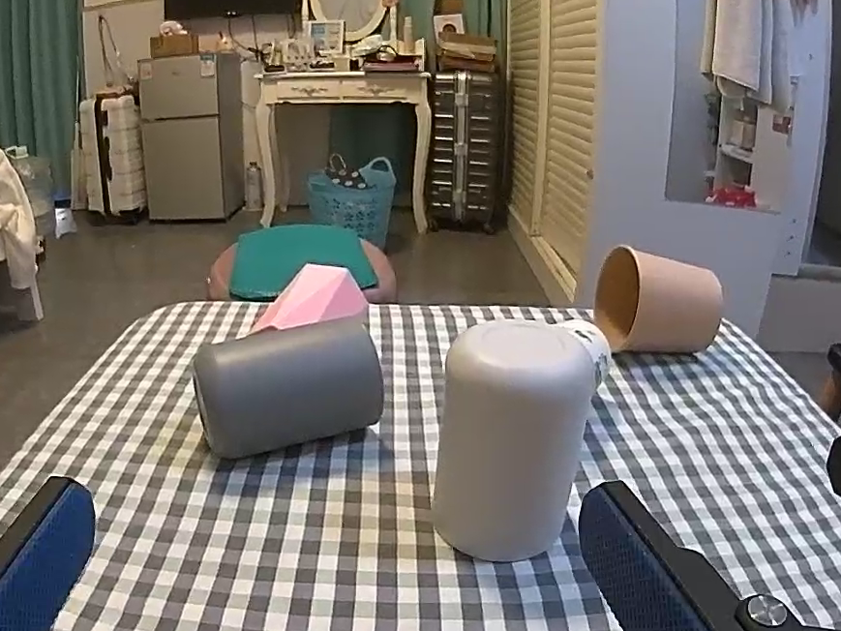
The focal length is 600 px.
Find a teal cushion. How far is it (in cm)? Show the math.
Pixel: (267, 257)
Endpoints: (234, 267), (362, 253)
Size in the image = sqrt((362 - 234)^2 + (267 - 253)^2) = 129 px
Real size: about 18.2 cm
Distance from the camera = focal length * real size / size in the image = 600 * 18.2 / 129 = 84.7 cm
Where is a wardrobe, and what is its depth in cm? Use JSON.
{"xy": [600, 74], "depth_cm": 125.3}
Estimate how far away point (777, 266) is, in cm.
137.7
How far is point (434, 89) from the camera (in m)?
2.384
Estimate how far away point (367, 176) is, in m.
2.303
